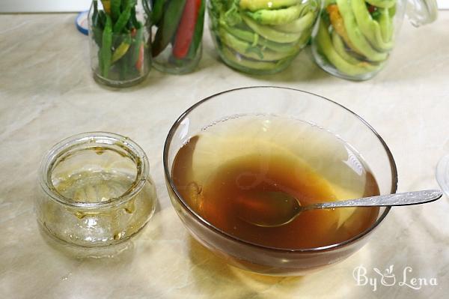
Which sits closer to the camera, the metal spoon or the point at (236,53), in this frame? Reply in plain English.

The metal spoon, I think.

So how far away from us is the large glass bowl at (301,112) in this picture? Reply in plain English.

I'd say 86.1 cm.

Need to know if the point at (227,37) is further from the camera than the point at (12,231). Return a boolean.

true

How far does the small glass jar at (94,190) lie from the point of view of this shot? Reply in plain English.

Somewhere near 81.3 cm.

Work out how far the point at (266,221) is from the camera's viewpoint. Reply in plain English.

The camera is 76.2 cm from the point at (266,221).

